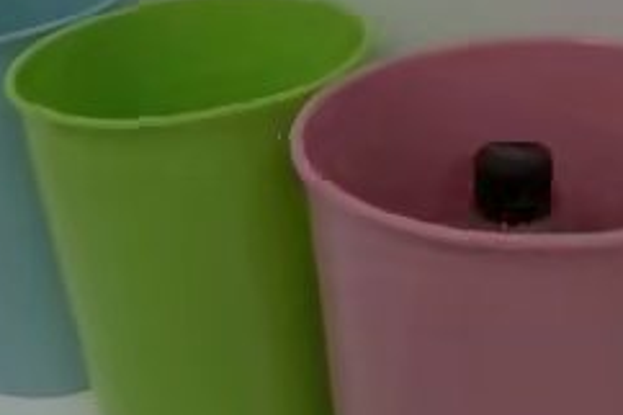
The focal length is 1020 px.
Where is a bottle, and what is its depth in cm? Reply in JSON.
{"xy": [505, 184], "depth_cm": 38.0}
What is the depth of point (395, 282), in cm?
30.9
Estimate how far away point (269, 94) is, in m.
0.525
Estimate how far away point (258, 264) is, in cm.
42.0
